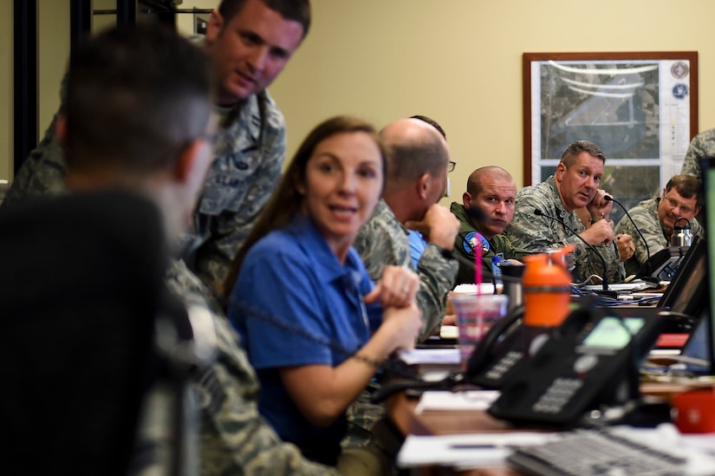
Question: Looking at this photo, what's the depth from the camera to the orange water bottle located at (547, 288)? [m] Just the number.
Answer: 2.530

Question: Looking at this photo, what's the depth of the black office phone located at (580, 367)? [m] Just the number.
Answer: 2.238

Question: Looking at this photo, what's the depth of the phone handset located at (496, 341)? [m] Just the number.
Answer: 2.527

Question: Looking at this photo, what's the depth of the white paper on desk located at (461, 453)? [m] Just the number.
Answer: 2.069

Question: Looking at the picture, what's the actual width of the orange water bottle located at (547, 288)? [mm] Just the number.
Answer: 83

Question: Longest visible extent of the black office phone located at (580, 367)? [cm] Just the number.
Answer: 29.1

